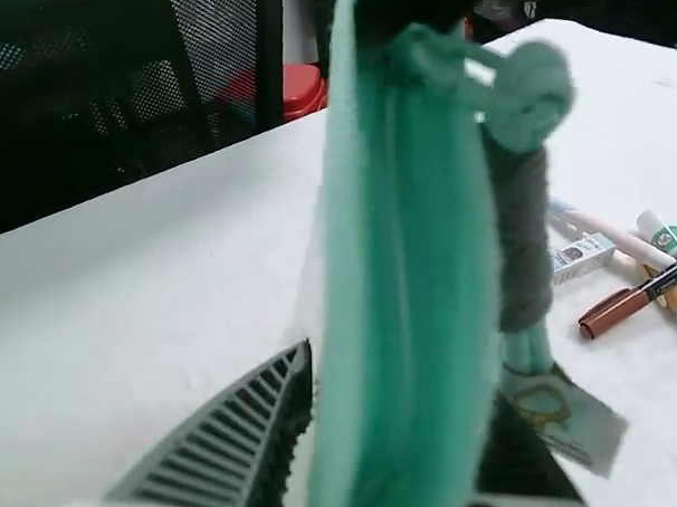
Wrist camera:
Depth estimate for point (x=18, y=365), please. The camera is 317 mm from point (x=18, y=365).
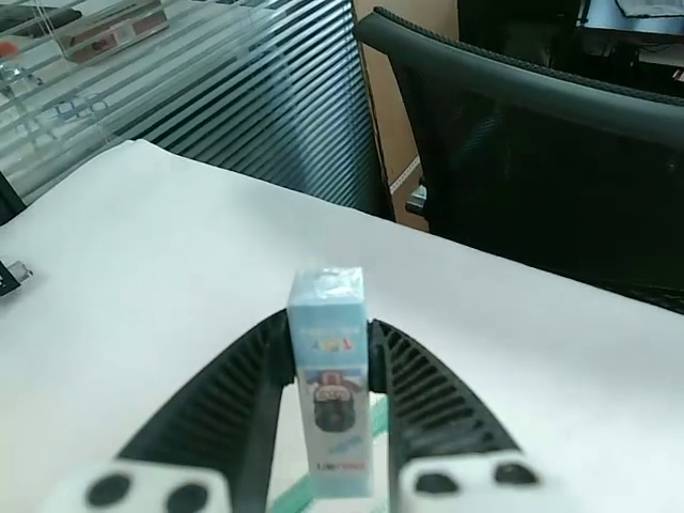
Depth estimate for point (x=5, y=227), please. The camera is 504 mm from point (x=5, y=227).
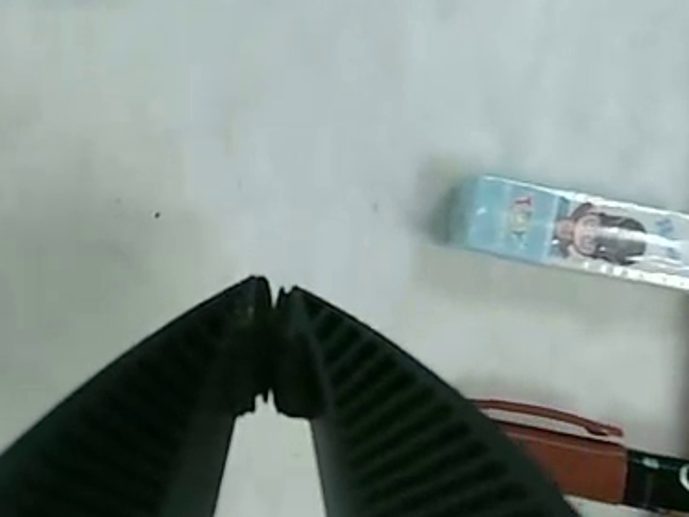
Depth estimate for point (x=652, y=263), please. The camera is 172 mm from point (x=652, y=263).
